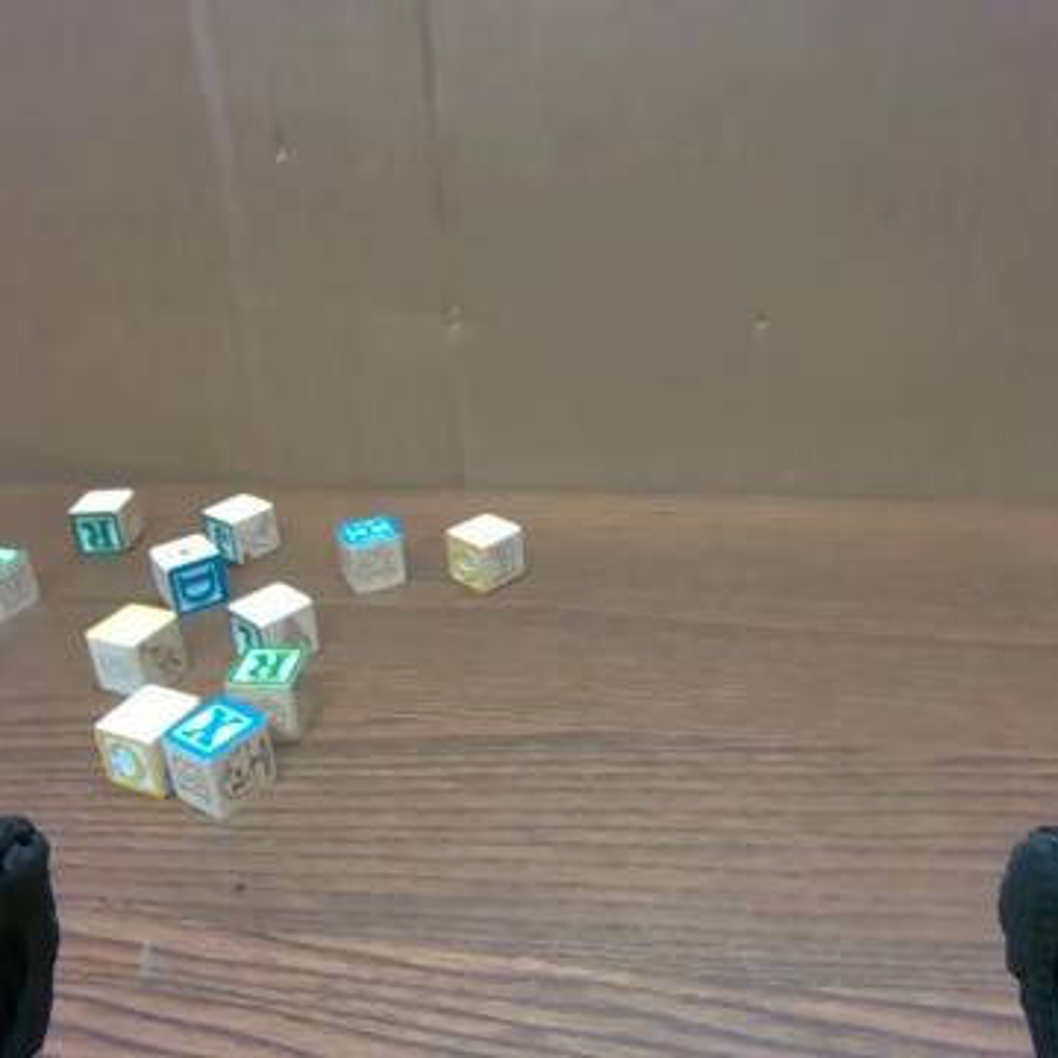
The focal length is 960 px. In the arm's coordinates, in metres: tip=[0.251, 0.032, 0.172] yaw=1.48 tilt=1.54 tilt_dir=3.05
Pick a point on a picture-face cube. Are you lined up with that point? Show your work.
Picture-face cube: pixel (221, 762)
Spot straight below the gripper: below the picture
Error right in the picture ~ -0.131 m
Error up in the picture ~ 0.214 m
Picture right, in the arm's axes = (cos(yaw), sin(yaw)) = (cos(1.48), sin(1.48)) = (0.091, 0.996)
Picture up, in the arm's axes = (-sin(yaw), cos(yaw)) = (-0.996, 0.091)
Move = error right * picture right + error up * picture up = -0.131 * (0.091, 0.996) + 0.214 * (-0.996, 0.091) = (-0.225, -0.111) m
Target = tip + move = (0.251, 0.032) + (-0.225, -0.111) = (0.026, -0.079) m
Distance to move = sqrt((-0.225)**2 + (-0.111)**2) = 0.251 m
Lined up (within 0.02 m)? 0.251 >= 0.02, so no
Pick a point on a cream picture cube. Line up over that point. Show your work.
Cream picture cube: pixel (136, 645)
Spot straight below the gripper: below the picture
Error right in the picture ~ -0.196 m
Error up in the picture ~ 0.294 m
Picture right, in the arm's axes = (cos(yaw), sin(yaw)) = (cos(1.48), sin(1.48)) = (0.091, 0.996)
Picture up, in the arm's axes = (-sin(yaw), cos(yaw)) = (-0.996, 0.091)
Move = error right * picture right + error up * picture up = -0.196 * (0.091, 0.996) + 0.294 * (-0.996, 0.091) = (-0.311, -0.168) m
Target = tip + move = (0.251, 0.032) + (-0.311, -0.168) = (-0.060, -0.136) m
Distance to move = sqrt((-0.311)**2 + (-0.168)**2) = 0.353 m
Lined up already (within 0.02 m)? 0.353 >= 0.02, so no
